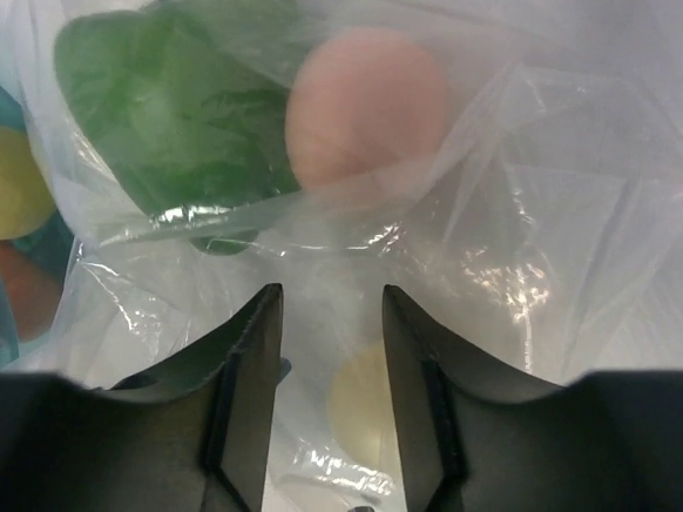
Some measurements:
From the jaws, how far left or right is the yellow lemon located at x=5, y=197, in mm? Use a full sentence.
The arm's lateral step to align the jaws with the yellow lemon located at x=5, y=197 is 176 mm to the left.

Is the yellow lemon located at x=5, y=197 still farther away than 210 mm along the line the tool tip is pointing? (Y/N)
N

